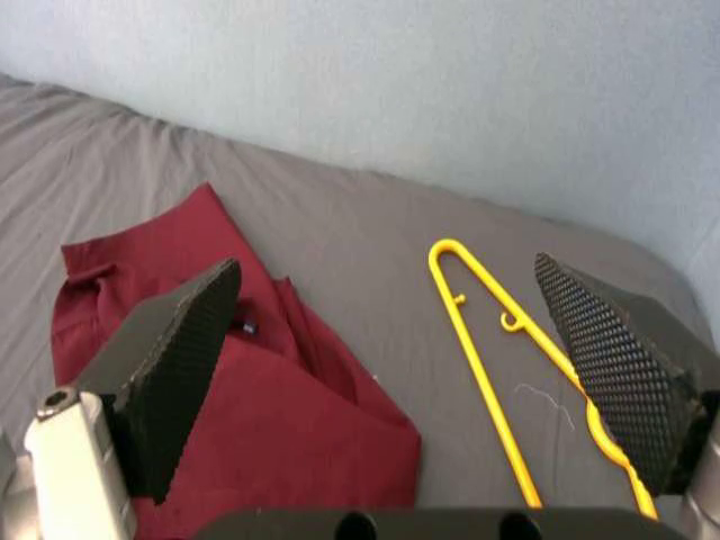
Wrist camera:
Q1. Please determine how far apart the spot at (192, 358) and the shirt at (236, 394) are. Answer in centimetres. Number only.
A1. 27.6

Q2. What's the depth of the shirt at (236, 394) in this frame, in centimetres? Number only.
A2. 34.6

Q3. Tell me which of the spot at (378, 498) and the spot at (192, 216) is more distant from the lens.
A3. spot at (192, 216)

Q4. Camera-to-spot at (21, 335) range, in centimetres? Number only.
A4. 44.2

Q5. Would the spot at (192, 358) be farther from the viewpoint than the spot at (647, 182)? (yes/no)
A5. no

